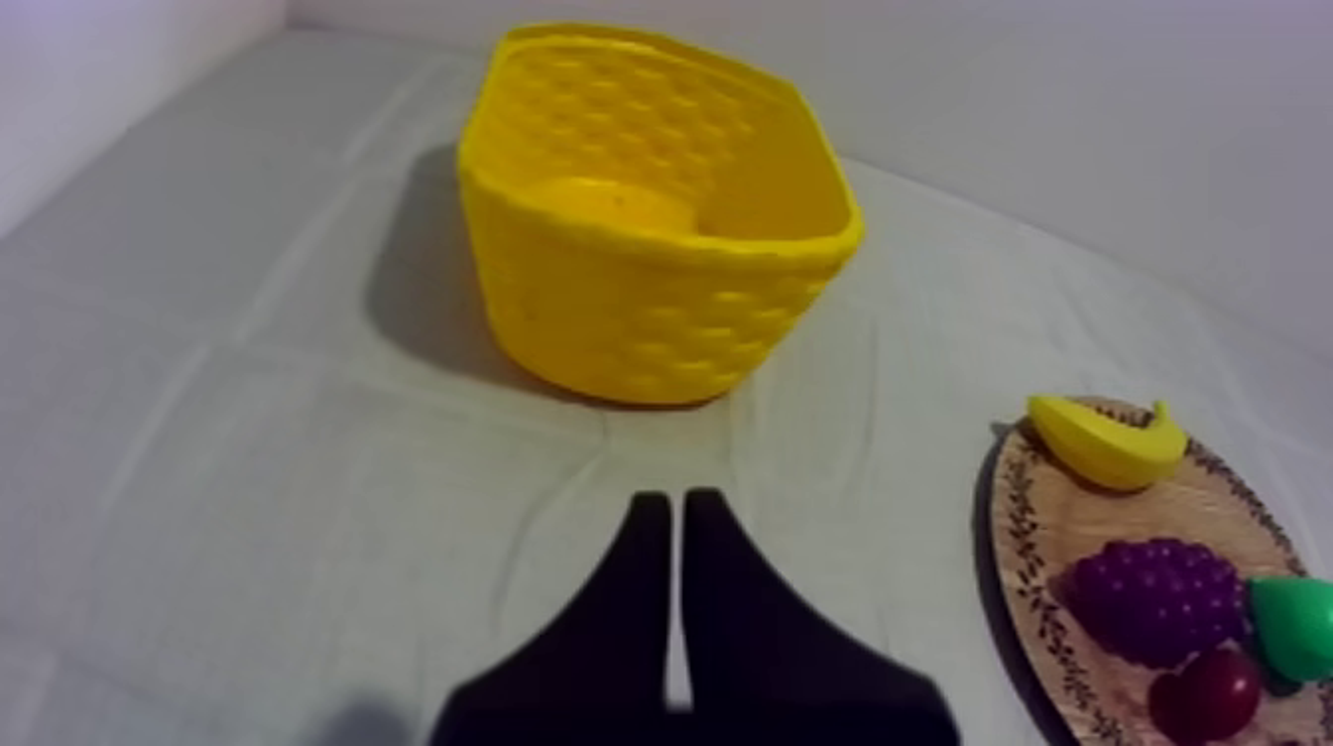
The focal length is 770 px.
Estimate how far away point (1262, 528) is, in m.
0.44
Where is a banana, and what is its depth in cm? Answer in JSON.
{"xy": [1117, 455], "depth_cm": 41.4}
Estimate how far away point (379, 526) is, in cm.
30.1
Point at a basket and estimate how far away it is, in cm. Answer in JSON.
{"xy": [683, 167], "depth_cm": 51.2}
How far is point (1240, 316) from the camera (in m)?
0.77
